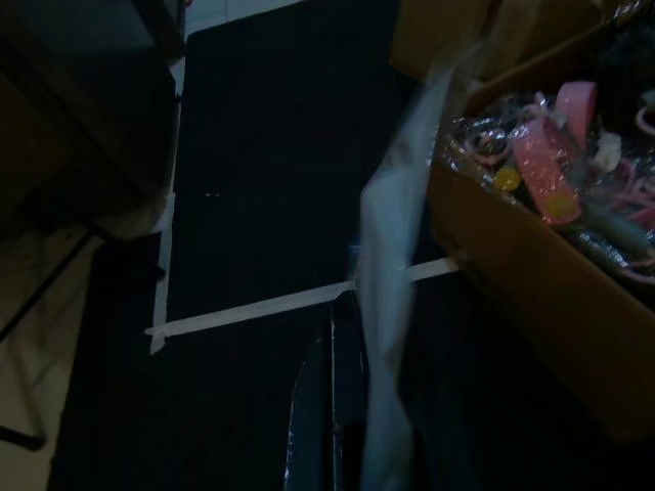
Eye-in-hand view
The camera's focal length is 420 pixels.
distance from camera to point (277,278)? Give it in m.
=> about 0.942 metres
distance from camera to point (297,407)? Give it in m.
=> about 0.070 metres
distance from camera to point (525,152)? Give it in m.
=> about 0.518 metres
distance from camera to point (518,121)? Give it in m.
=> about 0.549 metres
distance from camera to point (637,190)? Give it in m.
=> about 0.508 metres
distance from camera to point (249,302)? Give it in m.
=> about 0.921 metres
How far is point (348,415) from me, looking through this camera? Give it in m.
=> about 0.068 metres
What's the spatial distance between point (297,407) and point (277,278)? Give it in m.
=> about 0.881 metres
